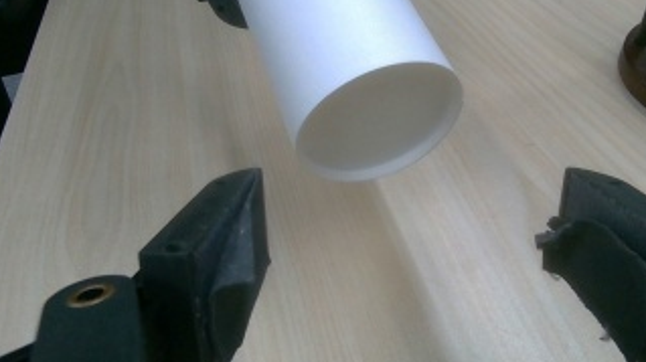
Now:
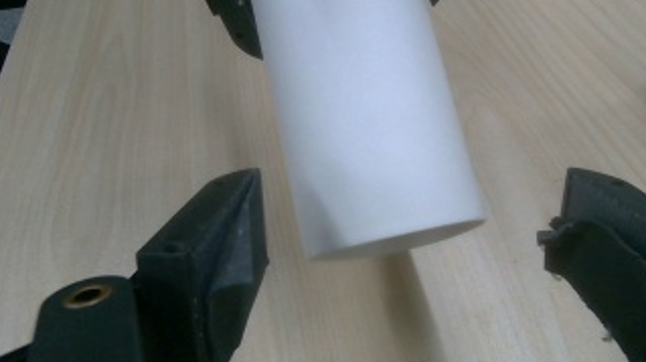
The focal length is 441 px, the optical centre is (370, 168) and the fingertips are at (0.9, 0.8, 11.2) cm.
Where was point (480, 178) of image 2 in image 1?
[457, 150]
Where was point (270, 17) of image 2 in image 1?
out of view
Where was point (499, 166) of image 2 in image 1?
[474, 138]
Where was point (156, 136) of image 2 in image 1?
[158, 145]
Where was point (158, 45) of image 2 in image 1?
[155, 69]
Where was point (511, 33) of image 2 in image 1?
[476, 27]
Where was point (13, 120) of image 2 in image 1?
[25, 144]
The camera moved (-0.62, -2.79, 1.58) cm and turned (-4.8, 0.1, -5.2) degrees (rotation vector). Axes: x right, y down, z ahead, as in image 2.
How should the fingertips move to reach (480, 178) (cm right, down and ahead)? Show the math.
Same point in image 1: (457, 150)
Lens distortion: small
With the camera's turn undone = (457, 150) rotated by (4.8, -0.1, 5.2) degrees = (460, 121)
Shift in y = 121 - 178 = -57 px
Pixels from centre = 121 - 168 = -47 px
Depth = (focal length · move down - pixels from centre · move ahead) / shift = (441 · (-2.79) - (-47) · 1.58) / (-57) = (-1230.39 - (-74.26)) / (-57) = -1156.13 / (-57) = 20.3 cm
Right of the camera = (x - centre x) · depth / focal length = (480 - 370) · 20.3 / 441 = 5.1 cm
Down from the camera = (y - centre y) · depth / focal length = (178 - 168) · 20.3 / 441 = 0.5 cm
Offset = (right, down, depth) - fingertips = (5.1, 0.5, 20.3) - (0.9, 0.8, 11.2) = (4.2, -0.3, 9.1) cm
Between the fingers? no
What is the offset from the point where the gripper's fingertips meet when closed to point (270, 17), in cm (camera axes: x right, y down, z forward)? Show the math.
Same point in image 1: out of view, so can't triangulate
Depth ≈ 12.3 cm
Right of the camera = (x - centre x) · depth / focal length = (270 - 370) · 12.3 / 441 = -2.8 cm
Down from the camera = (y - centre y) · depth / focal length = (17 - 168) · 12.3 / 441 = -4.2 cm
Offset = (right, down, depth) - fingertips = (-2.8, -4.2, 12.3) - (0.9, 0.8, 11.2) = (-3.7, -5.0, 1.1) cm
Between the fingers? no
